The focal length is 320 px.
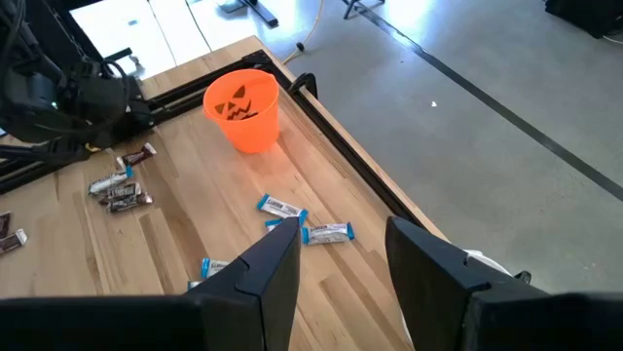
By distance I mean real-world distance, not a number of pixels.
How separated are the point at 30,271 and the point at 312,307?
507 mm

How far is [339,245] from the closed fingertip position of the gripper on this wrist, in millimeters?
455

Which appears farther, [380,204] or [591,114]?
[591,114]

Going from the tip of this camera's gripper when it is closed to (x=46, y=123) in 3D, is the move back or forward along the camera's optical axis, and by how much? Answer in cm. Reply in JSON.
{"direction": "forward", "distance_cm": 27.0}

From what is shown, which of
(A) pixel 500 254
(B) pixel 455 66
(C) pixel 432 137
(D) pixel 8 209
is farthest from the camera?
(B) pixel 455 66

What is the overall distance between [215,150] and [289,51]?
1827mm

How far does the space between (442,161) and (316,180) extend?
4.100 feet

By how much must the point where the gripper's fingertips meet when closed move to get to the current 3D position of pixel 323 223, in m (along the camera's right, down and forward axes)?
(0.000, 0.070, 0.468)

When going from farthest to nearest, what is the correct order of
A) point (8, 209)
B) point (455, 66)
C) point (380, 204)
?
point (455, 66) → point (8, 209) → point (380, 204)

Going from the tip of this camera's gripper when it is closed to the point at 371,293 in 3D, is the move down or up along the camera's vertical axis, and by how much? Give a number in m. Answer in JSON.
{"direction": "down", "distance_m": 0.171}

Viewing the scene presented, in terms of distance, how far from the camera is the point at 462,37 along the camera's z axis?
7.441ft

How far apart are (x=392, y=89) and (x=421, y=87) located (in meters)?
0.186

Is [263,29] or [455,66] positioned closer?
[455,66]

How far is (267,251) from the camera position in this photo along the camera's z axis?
0.077 m

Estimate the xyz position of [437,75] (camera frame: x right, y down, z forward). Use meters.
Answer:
(0.780, -0.650, 2.054)

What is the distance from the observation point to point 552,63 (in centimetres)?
205.7

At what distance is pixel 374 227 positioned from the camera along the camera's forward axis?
0.566m

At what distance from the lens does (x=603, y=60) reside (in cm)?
203.7

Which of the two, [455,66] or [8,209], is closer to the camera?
[8,209]

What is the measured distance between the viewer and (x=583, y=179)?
1.565m

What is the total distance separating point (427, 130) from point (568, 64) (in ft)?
3.725

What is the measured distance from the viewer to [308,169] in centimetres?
64.5

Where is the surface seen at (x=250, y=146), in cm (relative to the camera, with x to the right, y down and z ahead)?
(-13.9, -5.9, 65.2)

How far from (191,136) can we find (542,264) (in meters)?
1.489

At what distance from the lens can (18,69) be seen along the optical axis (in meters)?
0.363

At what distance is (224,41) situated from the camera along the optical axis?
242.8cm

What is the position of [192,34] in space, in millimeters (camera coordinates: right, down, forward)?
(-998, -1114, 2485)
